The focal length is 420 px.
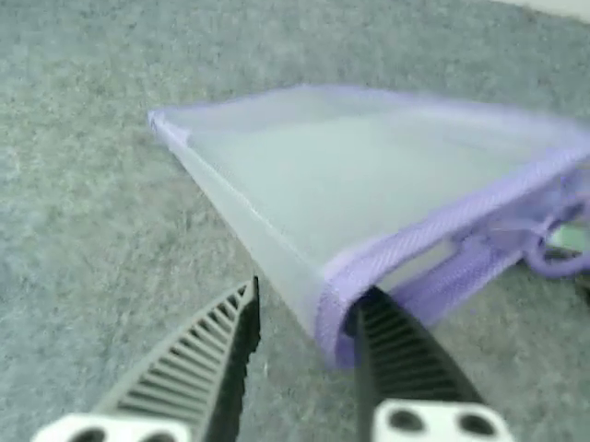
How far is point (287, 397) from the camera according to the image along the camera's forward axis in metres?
0.23

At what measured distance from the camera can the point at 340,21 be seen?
14.12 inches

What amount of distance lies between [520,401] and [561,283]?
0.290ft

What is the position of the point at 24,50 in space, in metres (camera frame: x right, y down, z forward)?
(-0.197, -0.125, 0.304)

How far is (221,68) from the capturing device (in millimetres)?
321

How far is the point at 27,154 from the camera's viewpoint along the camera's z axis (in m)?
0.27

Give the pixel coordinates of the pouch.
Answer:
(369,192)

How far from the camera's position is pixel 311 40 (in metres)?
0.34

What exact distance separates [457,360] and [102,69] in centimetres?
31.3

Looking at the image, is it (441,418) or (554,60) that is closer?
(441,418)

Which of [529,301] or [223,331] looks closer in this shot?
[223,331]

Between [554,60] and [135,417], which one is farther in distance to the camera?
[554,60]

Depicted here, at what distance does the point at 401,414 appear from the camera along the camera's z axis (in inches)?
2.93

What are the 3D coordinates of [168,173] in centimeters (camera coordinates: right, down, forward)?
(-8.3, -3.1, 27.8)

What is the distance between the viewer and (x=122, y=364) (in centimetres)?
22.9

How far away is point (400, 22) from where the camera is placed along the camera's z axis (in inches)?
14.49

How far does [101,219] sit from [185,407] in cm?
20.8

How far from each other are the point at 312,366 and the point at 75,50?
0.28 meters
